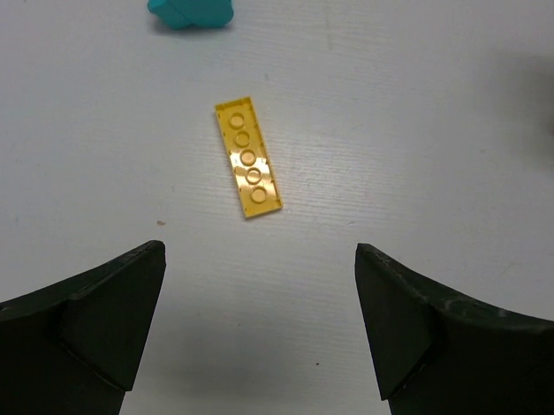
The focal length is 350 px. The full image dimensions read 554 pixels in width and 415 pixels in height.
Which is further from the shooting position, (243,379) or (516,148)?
(516,148)

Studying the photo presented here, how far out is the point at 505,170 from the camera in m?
0.307

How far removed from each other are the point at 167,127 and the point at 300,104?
11.5 centimetres

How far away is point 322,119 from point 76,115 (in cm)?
20.7

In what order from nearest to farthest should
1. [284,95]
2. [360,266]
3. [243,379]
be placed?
[360,266] < [243,379] < [284,95]

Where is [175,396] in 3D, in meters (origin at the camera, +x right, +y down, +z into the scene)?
(-0.080, 0.149, 0.269)

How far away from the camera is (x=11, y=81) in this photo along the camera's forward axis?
0.927ft

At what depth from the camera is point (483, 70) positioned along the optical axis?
1.033 feet

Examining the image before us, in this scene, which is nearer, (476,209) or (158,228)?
(158,228)

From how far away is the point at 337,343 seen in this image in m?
0.282

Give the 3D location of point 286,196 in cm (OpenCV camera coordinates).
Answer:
(0.8, -0.9, 29.0)

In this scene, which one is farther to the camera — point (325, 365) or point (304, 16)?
point (304, 16)

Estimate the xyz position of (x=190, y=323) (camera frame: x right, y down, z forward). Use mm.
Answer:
(-69, 93, 275)

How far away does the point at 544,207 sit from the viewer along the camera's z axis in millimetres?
306

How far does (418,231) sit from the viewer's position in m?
0.295

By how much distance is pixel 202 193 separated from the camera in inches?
11.22

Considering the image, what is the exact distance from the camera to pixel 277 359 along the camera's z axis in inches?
10.90

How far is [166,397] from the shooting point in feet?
0.880

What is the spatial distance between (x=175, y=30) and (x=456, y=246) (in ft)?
0.999

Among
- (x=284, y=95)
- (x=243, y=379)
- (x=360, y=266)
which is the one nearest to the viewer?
(x=360, y=266)

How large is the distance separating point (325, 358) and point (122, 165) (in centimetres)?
22.9

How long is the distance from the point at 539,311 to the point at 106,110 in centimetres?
40.4

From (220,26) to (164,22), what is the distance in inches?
1.89
